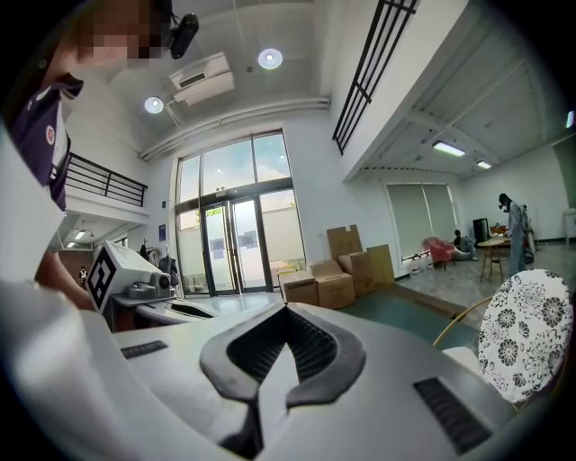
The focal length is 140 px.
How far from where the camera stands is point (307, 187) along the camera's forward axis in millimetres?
2934

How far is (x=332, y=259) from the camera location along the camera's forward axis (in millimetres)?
2374

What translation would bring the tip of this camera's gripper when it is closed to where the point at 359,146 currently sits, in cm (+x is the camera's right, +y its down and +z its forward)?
(120.3, -152.7, 180.1)

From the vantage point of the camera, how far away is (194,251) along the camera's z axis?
3.113m

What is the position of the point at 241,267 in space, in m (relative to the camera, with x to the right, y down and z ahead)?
(-1.104, 0.803, 3.085)

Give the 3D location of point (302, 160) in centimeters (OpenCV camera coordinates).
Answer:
(34.2, -172.4, 297.0)

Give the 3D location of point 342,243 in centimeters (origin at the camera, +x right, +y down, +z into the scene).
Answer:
(105.5, 18.7, 254.9)

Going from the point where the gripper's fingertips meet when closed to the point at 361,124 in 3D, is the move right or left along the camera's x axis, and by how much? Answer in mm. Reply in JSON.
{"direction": "right", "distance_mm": 1156}

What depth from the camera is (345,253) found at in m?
2.493

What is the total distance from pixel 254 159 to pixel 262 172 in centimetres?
45.4

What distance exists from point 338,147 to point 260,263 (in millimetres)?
3357

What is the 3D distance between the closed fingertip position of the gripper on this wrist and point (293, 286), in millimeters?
1791

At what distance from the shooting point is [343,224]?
2.831m

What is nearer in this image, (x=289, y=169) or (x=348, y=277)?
(x=348, y=277)

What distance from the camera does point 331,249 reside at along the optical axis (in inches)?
100.15

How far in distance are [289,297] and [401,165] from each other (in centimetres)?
403.6

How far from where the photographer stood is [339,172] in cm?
291.5

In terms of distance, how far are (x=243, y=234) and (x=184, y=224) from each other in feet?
5.863

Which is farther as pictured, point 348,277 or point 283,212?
point 283,212

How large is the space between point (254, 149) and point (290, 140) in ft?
3.265

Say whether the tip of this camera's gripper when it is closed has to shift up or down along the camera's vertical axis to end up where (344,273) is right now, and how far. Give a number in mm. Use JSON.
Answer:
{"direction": "down", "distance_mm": 563}

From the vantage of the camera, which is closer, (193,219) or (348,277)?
(348,277)

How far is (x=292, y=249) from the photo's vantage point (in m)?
3.135

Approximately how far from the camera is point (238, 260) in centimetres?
308.3

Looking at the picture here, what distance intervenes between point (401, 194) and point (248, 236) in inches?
162.11
